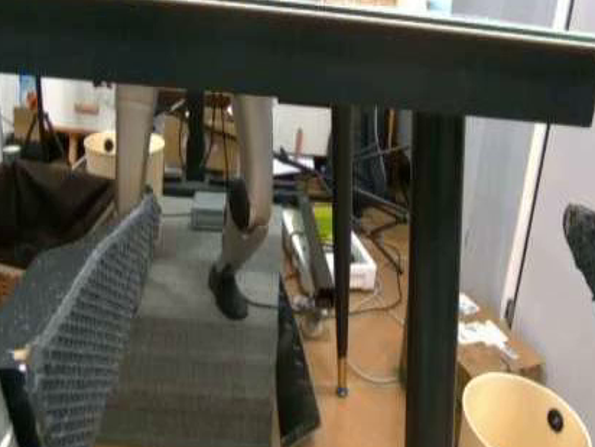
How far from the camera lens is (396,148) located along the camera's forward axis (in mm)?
2422

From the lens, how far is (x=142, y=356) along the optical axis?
108.5 cm

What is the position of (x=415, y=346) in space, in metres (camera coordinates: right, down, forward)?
(0.111, 0.087, 0.440)

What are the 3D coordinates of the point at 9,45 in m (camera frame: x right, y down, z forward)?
(-0.180, -0.083, 0.293)

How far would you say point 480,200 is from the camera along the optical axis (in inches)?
56.66

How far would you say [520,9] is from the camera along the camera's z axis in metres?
1.252

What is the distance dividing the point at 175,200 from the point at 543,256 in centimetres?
128.3

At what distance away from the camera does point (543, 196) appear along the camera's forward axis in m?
1.112

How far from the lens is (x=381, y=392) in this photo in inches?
50.90

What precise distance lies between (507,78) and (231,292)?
3.108 feet

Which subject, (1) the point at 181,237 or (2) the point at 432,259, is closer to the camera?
(2) the point at 432,259

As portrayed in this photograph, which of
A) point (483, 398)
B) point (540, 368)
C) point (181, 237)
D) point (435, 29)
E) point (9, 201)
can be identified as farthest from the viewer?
point (181, 237)

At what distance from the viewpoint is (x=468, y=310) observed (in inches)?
50.07

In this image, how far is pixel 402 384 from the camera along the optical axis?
1.328 m

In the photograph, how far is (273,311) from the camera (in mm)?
1173

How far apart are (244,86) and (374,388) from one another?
1110 millimetres

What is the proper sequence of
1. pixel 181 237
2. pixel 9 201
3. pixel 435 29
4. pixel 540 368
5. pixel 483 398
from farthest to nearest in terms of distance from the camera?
pixel 181 237, pixel 9 201, pixel 540 368, pixel 483 398, pixel 435 29

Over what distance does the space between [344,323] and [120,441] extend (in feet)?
1.875

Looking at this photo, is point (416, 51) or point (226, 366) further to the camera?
point (226, 366)

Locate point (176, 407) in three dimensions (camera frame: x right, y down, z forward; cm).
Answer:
(-27.5, 31.4, 108.1)

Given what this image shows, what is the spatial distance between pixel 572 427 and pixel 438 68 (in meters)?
0.811

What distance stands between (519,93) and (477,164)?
1244 millimetres

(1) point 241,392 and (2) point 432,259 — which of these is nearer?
(2) point 432,259
